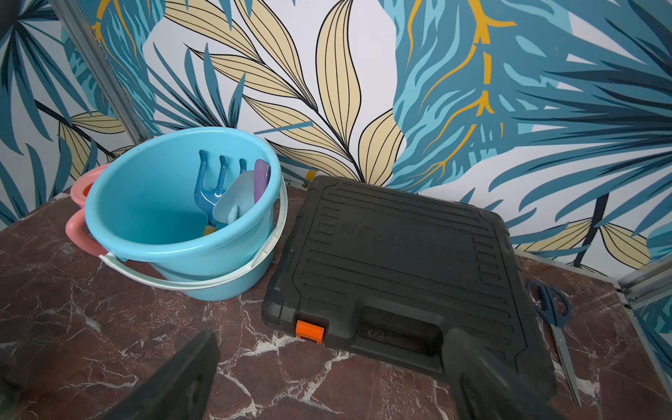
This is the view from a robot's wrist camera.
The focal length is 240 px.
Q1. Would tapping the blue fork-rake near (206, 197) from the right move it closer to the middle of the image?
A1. No

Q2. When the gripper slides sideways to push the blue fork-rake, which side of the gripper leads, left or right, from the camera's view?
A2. Left

